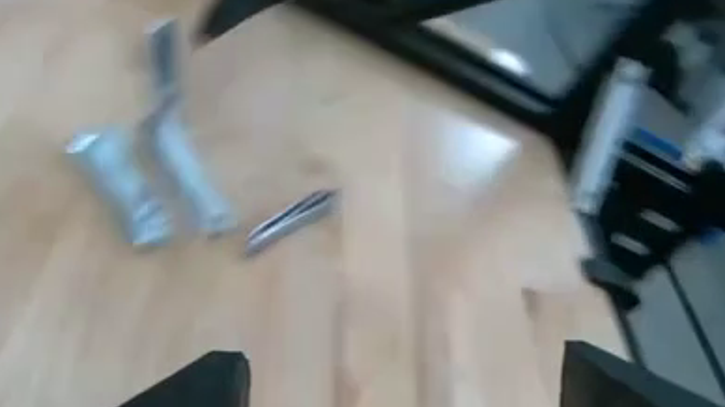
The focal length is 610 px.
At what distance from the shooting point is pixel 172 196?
1.042ft

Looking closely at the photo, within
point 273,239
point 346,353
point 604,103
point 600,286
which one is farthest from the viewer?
point 604,103

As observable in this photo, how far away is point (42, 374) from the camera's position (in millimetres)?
221

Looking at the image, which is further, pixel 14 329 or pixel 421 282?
pixel 421 282

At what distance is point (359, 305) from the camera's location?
33.1cm

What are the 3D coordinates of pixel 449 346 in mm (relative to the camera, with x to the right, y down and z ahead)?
(50, 83, 344)

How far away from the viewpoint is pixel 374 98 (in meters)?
0.507

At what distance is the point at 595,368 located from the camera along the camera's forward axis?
3.64 inches

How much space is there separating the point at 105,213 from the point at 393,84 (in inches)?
12.37

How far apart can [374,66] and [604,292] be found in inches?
10.74

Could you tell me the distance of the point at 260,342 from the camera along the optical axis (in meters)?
0.281

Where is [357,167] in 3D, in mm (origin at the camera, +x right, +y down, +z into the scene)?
(-3, -24, 425)

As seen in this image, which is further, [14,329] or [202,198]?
[202,198]

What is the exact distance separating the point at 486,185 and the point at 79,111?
31.0 cm

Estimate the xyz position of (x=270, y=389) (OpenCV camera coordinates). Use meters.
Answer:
(-0.042, 0.084, 0.265)

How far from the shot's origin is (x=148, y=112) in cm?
35.6

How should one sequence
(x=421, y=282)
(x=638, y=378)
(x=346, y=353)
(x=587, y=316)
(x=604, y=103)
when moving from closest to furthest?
(x=638, y=378) < (x=346, y=353) < (x=421, y=282) < (x=587, y=316) < (x=604, y=103)

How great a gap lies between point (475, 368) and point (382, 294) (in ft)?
0.225

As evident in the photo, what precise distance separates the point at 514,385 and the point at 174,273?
204 mm

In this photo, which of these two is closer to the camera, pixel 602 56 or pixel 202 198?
pixel 202 198

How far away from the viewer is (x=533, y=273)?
17.49 inches

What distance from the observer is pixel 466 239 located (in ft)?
1.409

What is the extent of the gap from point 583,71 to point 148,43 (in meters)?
0.407
